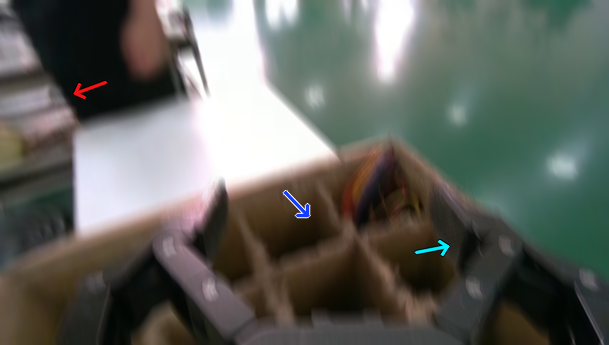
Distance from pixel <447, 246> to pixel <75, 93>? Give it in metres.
1.079 m
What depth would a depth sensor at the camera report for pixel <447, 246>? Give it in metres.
0.128 m
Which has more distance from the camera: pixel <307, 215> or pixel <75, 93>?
Pixel <75, 93>
